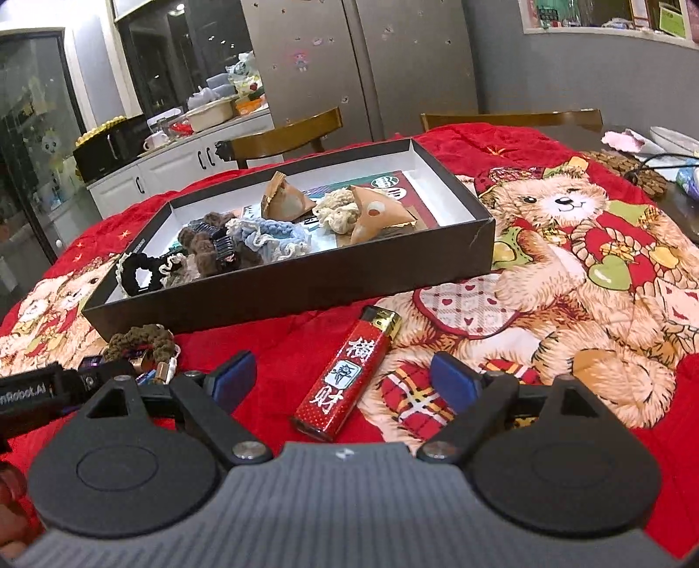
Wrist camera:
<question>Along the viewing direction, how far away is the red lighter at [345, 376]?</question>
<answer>155 millimeters</answer>
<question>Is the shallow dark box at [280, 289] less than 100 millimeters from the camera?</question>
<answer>Nope</answer>
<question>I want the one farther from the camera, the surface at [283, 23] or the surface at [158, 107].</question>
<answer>The surface at [158, 107]</answer>
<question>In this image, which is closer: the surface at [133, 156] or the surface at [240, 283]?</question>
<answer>The surface at [240, 283]</answer>
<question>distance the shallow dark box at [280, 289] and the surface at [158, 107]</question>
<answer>2386 millimeters</answer>
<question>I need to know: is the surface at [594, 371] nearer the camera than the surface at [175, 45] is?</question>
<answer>Yep</answer>
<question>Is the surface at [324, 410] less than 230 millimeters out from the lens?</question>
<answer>Yep</answer>
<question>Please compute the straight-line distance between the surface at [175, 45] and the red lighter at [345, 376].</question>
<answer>2452 millimeters</answer>
